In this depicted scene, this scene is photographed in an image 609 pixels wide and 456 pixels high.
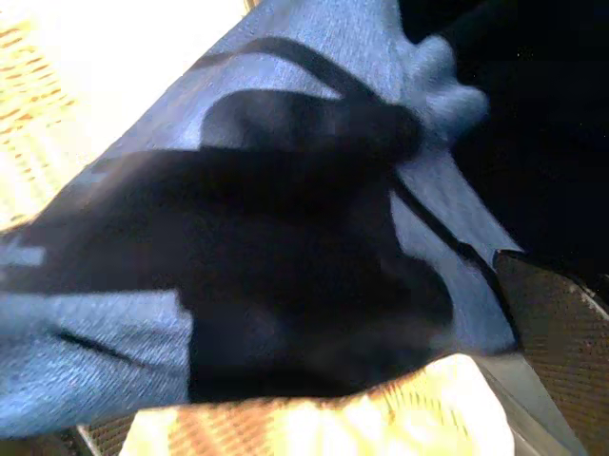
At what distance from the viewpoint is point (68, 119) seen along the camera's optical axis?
0.587 ft

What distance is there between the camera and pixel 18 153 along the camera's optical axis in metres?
0.175

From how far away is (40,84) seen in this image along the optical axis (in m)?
0.168

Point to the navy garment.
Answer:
(285, 218)

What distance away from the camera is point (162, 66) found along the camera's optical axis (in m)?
0.179

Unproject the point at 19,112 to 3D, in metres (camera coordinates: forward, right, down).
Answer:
(0.170, -0.130, -0.053)

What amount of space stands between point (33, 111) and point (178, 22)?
0.260ft

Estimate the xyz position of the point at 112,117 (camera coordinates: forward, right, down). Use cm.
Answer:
(18.6, -9.5, -5.5)

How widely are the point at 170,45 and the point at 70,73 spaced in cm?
4.7

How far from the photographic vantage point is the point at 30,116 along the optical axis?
6.78 inches

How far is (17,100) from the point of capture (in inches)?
6.60

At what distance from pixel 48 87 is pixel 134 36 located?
4.6 cm

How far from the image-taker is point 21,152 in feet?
0.576

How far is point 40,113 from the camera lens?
0.174 meters
